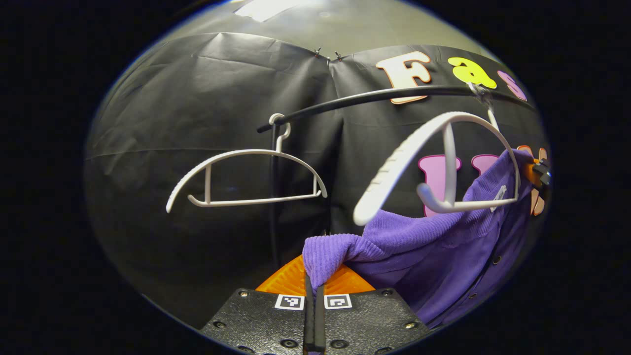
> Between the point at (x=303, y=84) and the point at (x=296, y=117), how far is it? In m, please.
about 0.407 meters
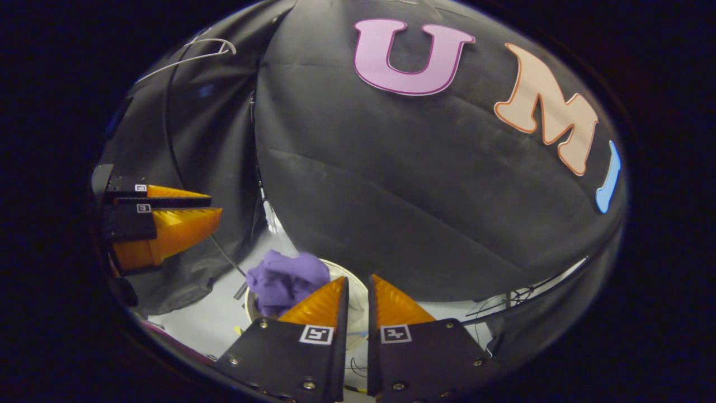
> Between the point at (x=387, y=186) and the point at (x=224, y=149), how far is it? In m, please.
about 0.676 meters
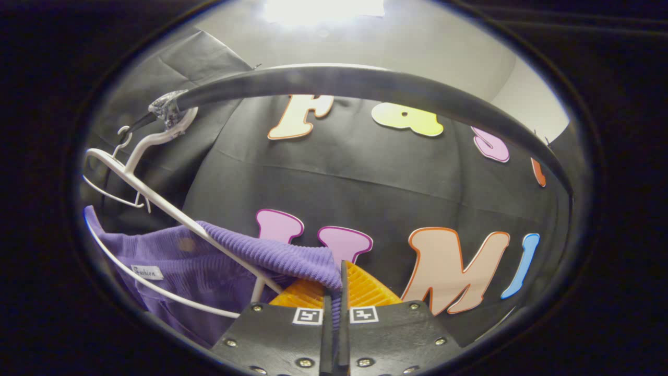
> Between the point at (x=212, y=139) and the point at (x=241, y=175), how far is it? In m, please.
about 0.239 meters
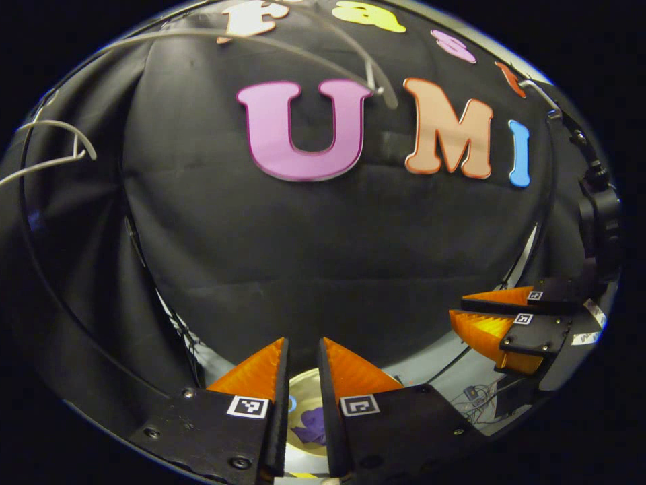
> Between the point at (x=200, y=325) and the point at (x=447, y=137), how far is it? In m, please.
about 0.929 meters
